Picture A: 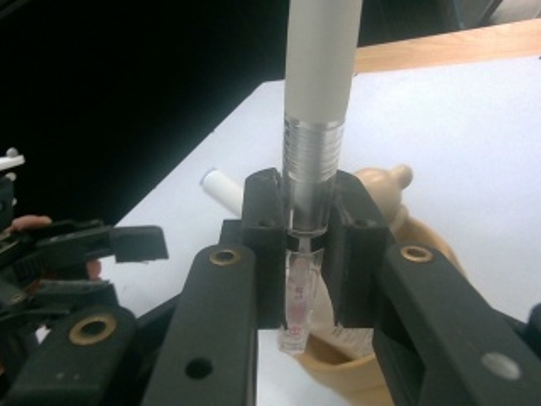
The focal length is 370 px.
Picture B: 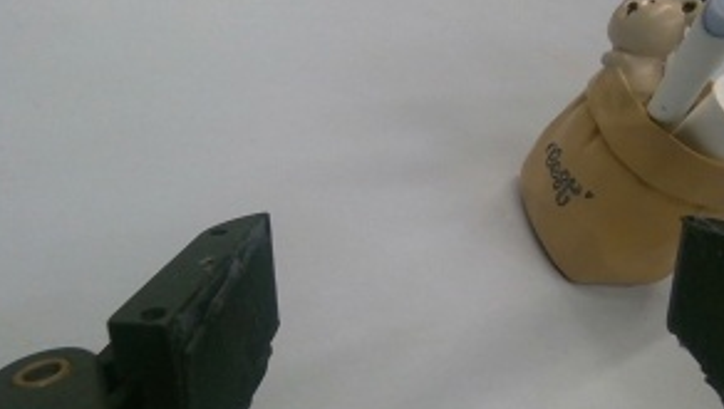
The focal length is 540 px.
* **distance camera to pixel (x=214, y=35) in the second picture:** 28.1 cm
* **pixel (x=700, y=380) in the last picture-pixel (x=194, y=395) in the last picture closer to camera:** Pixel (x=194, y=395) in the last picture
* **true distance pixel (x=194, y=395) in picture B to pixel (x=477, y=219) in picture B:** 18.6 cm
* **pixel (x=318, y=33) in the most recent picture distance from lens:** 31.1 cm
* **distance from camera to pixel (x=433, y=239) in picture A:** 13.9 cm
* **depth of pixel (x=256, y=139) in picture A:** 46.9 cm
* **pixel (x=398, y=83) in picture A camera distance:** 38.6 cm
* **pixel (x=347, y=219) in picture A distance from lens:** 7.5 cm
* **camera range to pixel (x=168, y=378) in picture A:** 4.5 cm
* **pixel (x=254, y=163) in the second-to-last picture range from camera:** 42.7 cm
